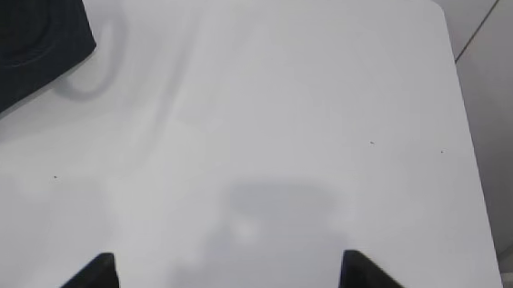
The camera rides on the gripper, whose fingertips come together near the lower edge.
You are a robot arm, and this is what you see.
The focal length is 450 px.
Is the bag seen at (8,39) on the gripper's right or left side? Left.
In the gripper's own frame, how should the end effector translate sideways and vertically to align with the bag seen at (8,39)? Left by 16.2 centimetres and up by 3.5 centimetres.
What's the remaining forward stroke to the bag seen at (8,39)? ~26.5 centimetres.
